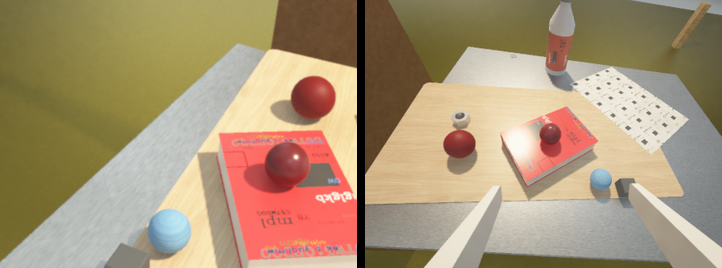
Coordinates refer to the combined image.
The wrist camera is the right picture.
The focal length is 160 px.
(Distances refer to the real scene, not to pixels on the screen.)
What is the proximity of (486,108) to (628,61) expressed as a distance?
2.060 m

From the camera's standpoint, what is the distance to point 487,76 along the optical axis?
1.610ft

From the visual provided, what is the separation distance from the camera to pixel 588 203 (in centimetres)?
30.0

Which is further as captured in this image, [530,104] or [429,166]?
[530,104]

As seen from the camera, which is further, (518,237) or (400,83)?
(400,83)

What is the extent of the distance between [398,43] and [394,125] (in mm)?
271

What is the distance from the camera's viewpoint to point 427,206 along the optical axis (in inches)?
11.01

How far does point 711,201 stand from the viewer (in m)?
0.318

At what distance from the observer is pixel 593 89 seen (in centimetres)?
49.7

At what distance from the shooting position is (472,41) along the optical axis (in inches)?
72.11

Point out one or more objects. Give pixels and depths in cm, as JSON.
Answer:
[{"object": "bottle", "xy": [560, 36], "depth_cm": 42.8}, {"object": "ball", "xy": [550, 134], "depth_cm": 29.3}, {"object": "nut", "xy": [458, 116], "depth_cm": 38.3}, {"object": "book", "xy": [542, 154], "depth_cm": 31.2}, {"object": "block", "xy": [623, 186], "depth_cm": 29.2}]

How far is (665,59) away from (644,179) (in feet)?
7.926

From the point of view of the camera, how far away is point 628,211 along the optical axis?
297 millimetres

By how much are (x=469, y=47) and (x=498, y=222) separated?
0.569 m

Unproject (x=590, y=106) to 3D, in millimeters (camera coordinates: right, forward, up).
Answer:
(131, 450, 78)

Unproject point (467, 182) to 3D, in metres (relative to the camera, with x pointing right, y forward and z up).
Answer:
(-0.138, 0.305, -0.088)

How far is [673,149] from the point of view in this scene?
0.388 meters

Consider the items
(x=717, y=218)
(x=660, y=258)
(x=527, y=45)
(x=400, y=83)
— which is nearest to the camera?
(x=660, y=258)
